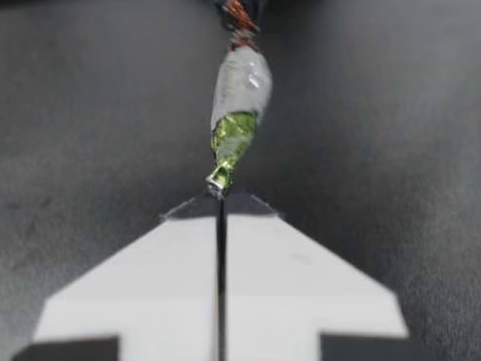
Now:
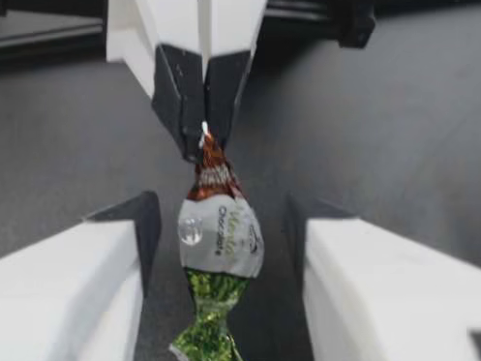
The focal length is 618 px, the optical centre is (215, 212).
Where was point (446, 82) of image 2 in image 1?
out of view
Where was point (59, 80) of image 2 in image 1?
[99, 7]
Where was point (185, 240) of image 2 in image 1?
moved
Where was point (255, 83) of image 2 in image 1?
[296, 7]
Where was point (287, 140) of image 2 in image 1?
[328, 63]
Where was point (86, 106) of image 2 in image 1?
[127, 32]
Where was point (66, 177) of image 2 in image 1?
[110, 101]
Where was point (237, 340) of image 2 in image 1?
hidden
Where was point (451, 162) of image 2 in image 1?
out of view
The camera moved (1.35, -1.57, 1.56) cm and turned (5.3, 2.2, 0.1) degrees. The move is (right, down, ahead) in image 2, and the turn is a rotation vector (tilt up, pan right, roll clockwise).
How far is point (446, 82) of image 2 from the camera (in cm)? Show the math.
In image 1: out of view, so can't triangulate
Depth by eye ≈ 50.1 cm
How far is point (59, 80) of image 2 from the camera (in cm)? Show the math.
In image 1: (99, 7)
Lens distortion: small
Without the rotation = (99, 7) rotated by (-5.3, -2.2, -0.1) degrees = (77, 68)
Disparity in x = 77 - 59 = 18 px
Pixels from centre = 77 - 215 = -138 px
Depth = (focal length · move right - pixels from centre · move ahead) / disparity = (618 · 1.35 - (-138) · 1.56) / 18 = (834.3 - (-215.28)) / 18 = 1049.58 / 18 = 58.3 cm
